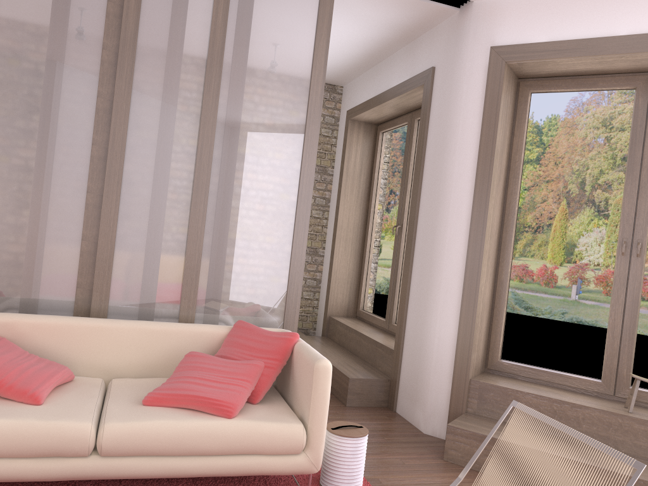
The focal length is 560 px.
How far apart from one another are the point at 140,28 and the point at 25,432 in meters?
2.44

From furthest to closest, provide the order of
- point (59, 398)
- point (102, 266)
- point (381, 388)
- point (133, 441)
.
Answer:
point (381, 388), point (102, 266), point (59, 398), point (133, 441)

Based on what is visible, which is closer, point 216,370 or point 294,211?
point 216,370

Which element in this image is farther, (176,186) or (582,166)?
(582,166)

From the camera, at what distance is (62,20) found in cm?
344

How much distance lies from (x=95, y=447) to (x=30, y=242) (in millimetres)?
1446

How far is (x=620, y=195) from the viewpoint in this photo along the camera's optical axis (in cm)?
392

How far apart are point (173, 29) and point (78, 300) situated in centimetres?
183

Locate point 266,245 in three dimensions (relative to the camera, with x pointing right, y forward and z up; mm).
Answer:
(-391, 3791, -15)

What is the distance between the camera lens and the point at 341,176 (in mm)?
6507

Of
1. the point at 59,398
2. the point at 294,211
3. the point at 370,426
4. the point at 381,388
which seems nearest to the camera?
the point at 59,398

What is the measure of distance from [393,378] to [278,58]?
2713 mm

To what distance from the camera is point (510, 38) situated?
4.01 metres

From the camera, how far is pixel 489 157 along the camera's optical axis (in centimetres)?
402

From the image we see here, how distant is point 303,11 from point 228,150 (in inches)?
42.7

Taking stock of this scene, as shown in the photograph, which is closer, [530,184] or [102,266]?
[102,266]

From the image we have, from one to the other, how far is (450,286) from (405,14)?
87.6 inches

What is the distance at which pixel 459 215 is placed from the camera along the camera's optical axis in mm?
4142

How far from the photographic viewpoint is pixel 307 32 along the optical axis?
12.5 ft

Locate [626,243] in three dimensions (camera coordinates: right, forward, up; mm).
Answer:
(2082, 3866, -7)

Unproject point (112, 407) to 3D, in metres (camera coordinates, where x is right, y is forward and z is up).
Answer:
(-1.03, 2.75, -0.80)

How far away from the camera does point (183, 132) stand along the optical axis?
3640 mm

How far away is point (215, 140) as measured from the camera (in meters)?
3.66
